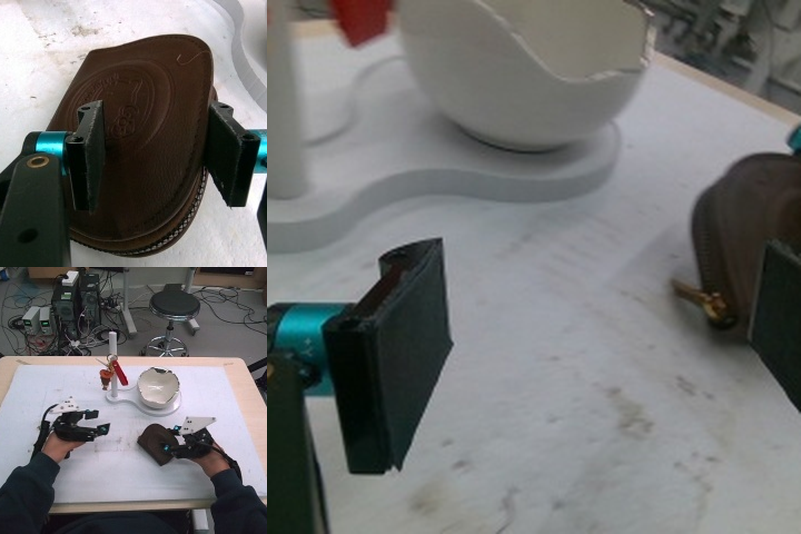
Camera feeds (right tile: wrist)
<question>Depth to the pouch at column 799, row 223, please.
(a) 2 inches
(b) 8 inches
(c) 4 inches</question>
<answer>b</answer>
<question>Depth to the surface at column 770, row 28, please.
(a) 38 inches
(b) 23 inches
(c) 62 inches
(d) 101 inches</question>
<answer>d</answer>
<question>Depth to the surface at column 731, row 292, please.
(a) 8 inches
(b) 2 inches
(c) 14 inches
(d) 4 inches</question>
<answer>a</answer>
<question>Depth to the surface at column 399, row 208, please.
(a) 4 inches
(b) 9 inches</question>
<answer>b</answer>
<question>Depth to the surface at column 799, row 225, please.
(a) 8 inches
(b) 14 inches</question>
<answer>a</answer>
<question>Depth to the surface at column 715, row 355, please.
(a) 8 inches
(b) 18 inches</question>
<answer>a</answer>
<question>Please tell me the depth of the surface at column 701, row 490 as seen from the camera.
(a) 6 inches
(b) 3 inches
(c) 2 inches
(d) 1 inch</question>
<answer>a</answer>
